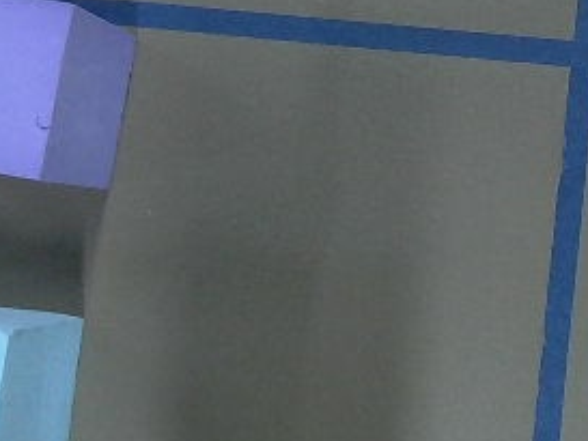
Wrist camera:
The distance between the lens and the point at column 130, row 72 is 0.396 meters.
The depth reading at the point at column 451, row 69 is 0.374 meters.
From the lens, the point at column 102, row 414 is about 0.397 meters away.
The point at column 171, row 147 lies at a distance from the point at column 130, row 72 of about 0.033 meters.
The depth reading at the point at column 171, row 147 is 0.394 meters.
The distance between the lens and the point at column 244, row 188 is 0.388 meters.
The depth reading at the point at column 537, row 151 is 0.367 meters.
